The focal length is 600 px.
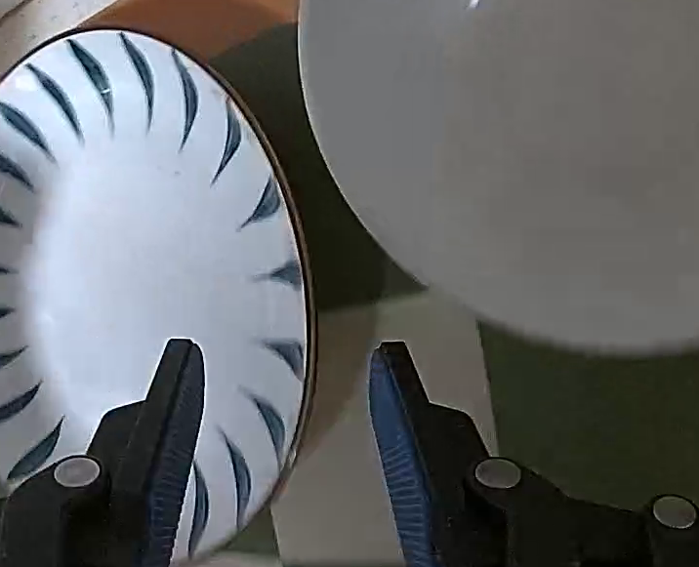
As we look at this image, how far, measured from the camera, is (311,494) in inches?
7.09

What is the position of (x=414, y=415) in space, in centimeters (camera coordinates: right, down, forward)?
(1.0, 2.1, 9.4)

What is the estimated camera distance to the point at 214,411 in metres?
0.187

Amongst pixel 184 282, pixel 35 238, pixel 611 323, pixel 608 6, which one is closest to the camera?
pixel 611 323

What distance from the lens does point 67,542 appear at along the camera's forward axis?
62 millimetres

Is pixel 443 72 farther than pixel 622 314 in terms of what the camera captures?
Yes

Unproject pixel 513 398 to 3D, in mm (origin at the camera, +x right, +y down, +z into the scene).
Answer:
(43, 31, 155)

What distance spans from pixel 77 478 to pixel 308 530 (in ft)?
0.407

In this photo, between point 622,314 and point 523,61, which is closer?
point 622,314

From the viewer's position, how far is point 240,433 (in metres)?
0.177

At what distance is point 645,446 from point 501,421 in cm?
4.1

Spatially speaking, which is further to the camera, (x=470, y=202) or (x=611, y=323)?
(x=470, y=202)

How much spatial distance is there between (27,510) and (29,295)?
0.181 m

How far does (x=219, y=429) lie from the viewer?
0.600ft

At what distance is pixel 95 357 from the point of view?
0.212m

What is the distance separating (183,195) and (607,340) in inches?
5.49

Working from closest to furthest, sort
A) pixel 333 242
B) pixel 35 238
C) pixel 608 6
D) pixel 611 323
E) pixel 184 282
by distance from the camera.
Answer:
1. pixel 611 323
2. pixel 608 6
3. pixel 333 242
4. pixel 184 282
5. pixel 35 238

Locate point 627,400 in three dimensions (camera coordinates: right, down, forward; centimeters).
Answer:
(7.2, 3.2, 14.3)

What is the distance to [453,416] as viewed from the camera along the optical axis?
0.095 m

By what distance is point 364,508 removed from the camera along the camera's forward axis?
0.569 ft

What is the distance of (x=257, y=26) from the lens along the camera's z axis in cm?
17.6

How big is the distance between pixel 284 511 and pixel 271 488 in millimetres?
30

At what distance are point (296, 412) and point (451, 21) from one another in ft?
0.366
